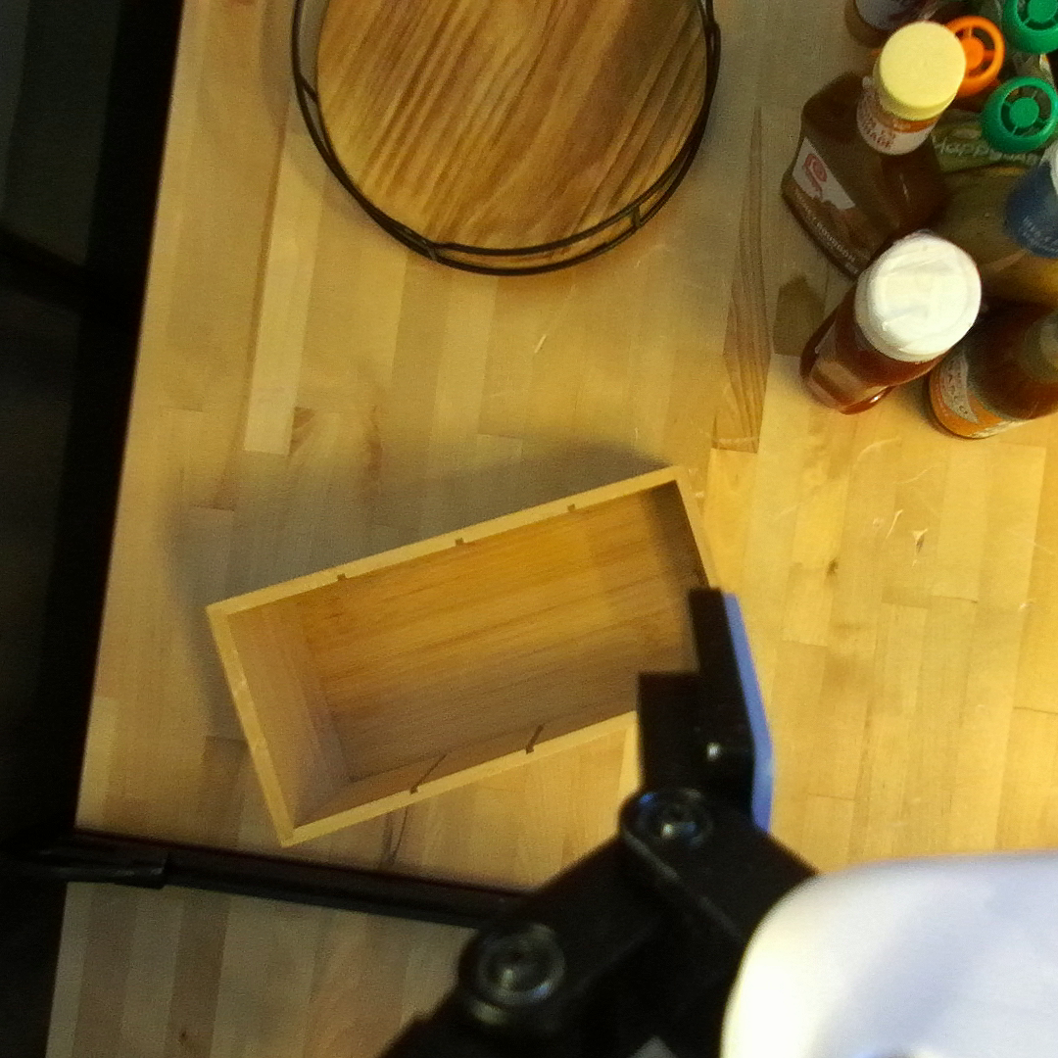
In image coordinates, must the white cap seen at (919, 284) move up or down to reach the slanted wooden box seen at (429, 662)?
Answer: down
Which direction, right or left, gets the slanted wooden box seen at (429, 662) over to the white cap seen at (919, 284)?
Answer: right
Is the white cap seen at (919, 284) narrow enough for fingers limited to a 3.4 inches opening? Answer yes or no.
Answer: yes
